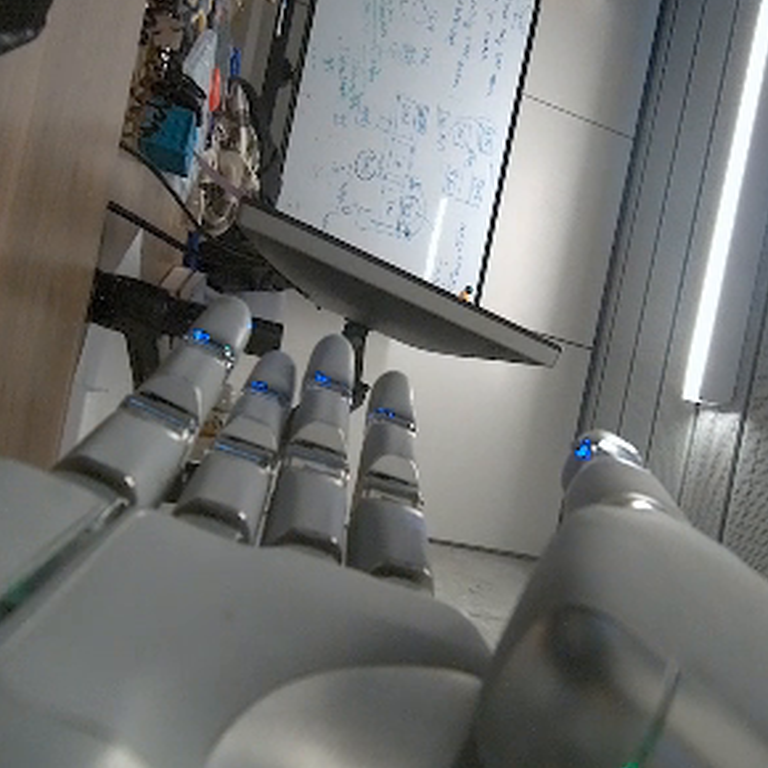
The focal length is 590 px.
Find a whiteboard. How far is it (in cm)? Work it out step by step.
Position in the image: (422, 25)
Opposite edges: (301, 81), (511, 124)
Span in pixels = sqrt((511 - 301)^2 + (124 - 81)^2) = 214 px
Physical span ≈ 75.9 cm
Distance from the camera = focal length * physical span / span in pixels = 590 * 75.9 / 214 = 209.3 cm
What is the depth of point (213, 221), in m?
1.408
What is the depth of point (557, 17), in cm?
247.7
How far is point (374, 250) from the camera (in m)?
2.057
